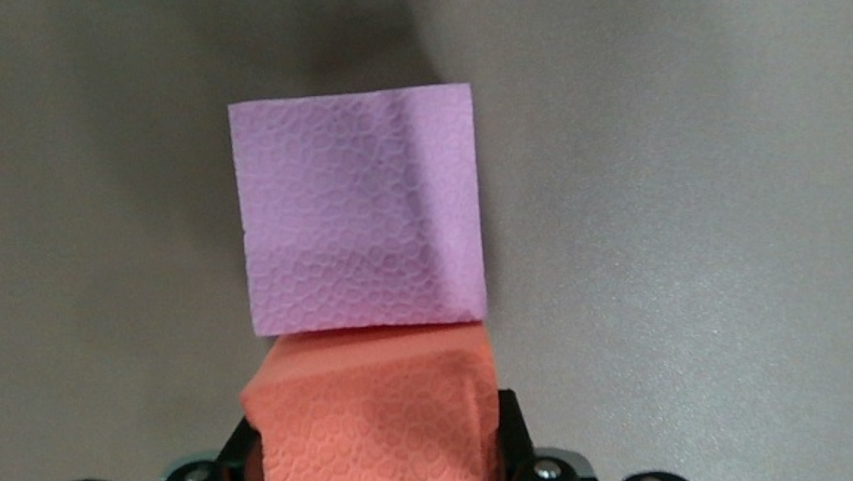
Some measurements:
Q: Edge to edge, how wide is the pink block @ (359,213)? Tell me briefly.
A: The pink block @ (359,213) measures 0.060 m across.
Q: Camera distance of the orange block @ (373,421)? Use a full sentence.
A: The picture puts the orange block @ (373,421) at a depth of 0.136 m.
